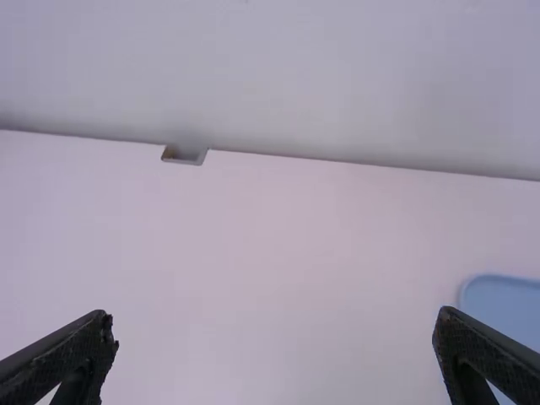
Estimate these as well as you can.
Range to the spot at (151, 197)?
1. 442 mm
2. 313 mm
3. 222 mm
1. 442 mm
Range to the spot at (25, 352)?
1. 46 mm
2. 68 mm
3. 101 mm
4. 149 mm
2. 68 mm
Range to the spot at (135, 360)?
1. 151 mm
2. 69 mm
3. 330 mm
3. 330 mm
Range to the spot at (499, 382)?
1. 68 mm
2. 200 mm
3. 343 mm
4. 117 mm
1. 68 mm
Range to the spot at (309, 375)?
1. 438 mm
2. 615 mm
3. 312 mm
3. 312 mm
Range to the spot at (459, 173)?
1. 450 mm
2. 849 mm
1. 450 mm
